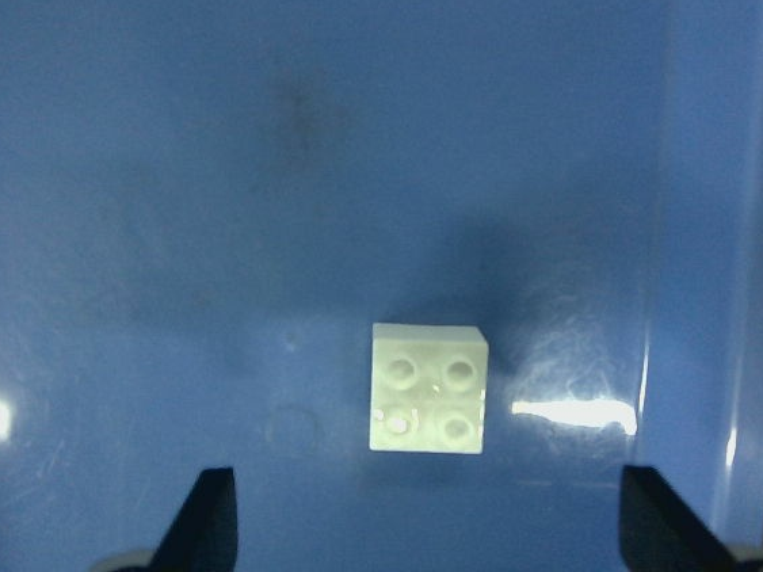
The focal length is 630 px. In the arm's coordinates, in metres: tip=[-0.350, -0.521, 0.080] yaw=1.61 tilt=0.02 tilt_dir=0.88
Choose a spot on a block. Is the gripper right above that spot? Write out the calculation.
Block: at (427, 368)
Going straight down, the gripper lands at: (419, 416)
Offset right in the image ≈ 0.003 m
Offset up in the image ≈ 0.015 m
Image right, in the arm's axes = (cos(yaw), sin(yaw)) = (cos(1.61), sin(1.61)) = (-0.039, 0.999)
Image up, in the arm's axes = (-sin(yaw), cos(yaw)) = (-0.999, -0.039)
Move = offset right × image right + offset up × image up = 0.003 × (-0.039, 0.999) + 0.015 × (-0.999, -0.039) = (-0.015, 0.002) m
Goal = tip + move = (-0.350, -0.521) + (-0.015, 0.002) = (-0.365, -0.519) m
Distance to move = √((-0.015)² + 0.002²) = 0.015 m
Lined up (within 0.02 m)? 0.015 < 0.02, so yes
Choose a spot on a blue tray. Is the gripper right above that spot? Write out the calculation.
Blue tray: at (240, 144)
Going straight down, the gripper lands at: (419, 416)
Offset right in the image ≈ -0.060 m
Offset up in the image ≈ 0.086 m
Image right, in the arm's axes = (cos(yaw), sin(yaw)) = (cos(1.61), sin(1.61)) = (-0.039, 0.999)
Image up, in the arm's axes = (-sin(yaw), cos(yaw)) = (-0.999, -0.039)
Move = offset right × image right + offset up × image up = -0.060 × (-0.039, 0.999) + 0.086 × (-0.999, -0.039) = (-0.084, -0.063) m
Goal = tip + move = (-0.350, -0.521) + (-0.084, -0.063) = (-0.434, -0.584) m
Distance to move = √((-0.084)² + (-0.063)²) = 0.105 m
Lined up (within 0.02 m)? 0.105 ≥ 0.02, so no
